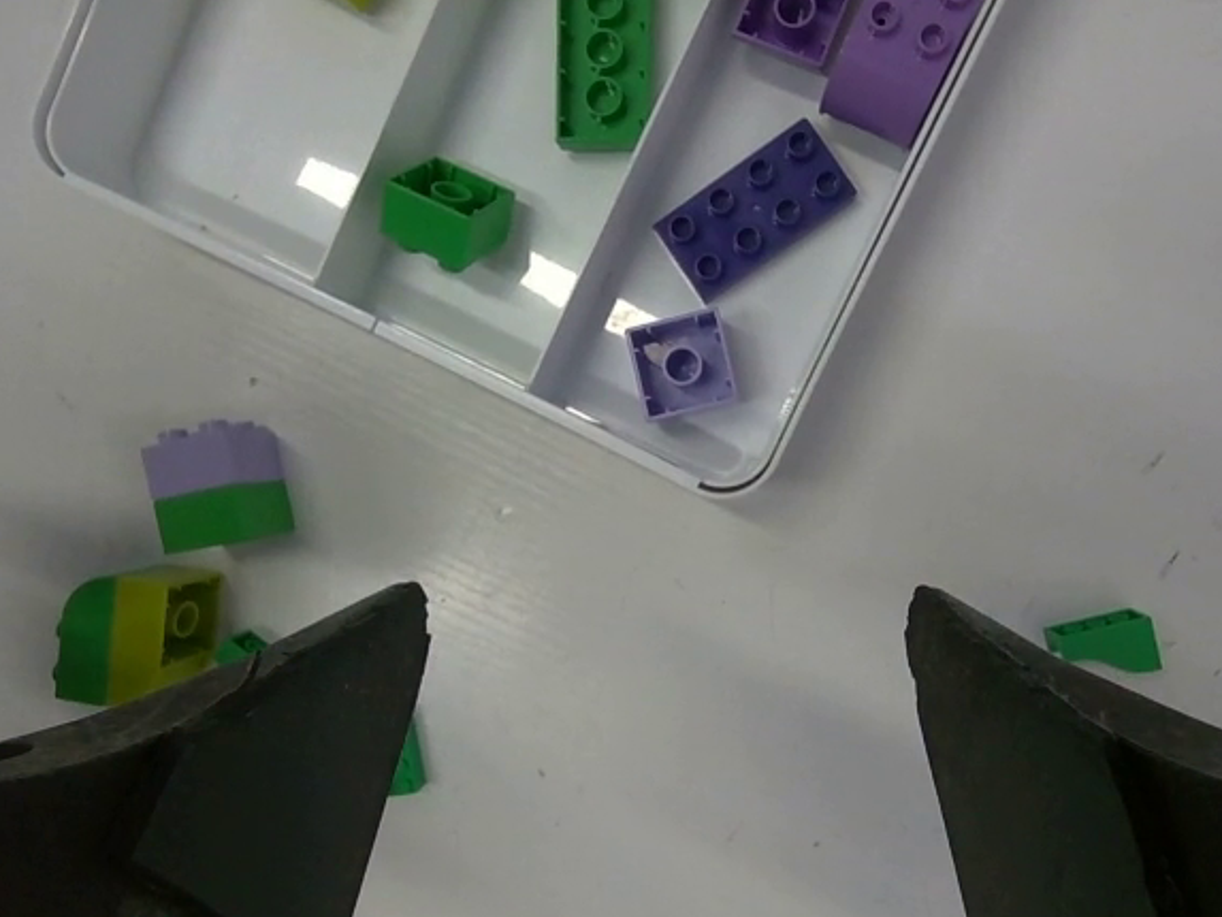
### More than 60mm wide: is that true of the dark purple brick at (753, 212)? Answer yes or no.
no

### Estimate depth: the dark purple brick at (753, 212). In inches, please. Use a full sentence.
From the lens, the dark purple brick at (753, 212) is about 11.2in away.

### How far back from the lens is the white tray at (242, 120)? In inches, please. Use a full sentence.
The depth of the white tray at (242, 120) is 12.0in.

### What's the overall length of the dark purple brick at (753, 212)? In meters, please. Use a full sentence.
Along its longest axis, the dark purple brick at (753, 212) measures 0.064m.

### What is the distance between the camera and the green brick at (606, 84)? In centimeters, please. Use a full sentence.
The z-distance from the camera to the green brick at (606, 84) is 28.6cm.

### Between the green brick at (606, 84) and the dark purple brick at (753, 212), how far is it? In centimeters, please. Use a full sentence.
The green brick at (606, 84) lies at a distance from the dark purple brick at (753, 212) of about 6.7cm.

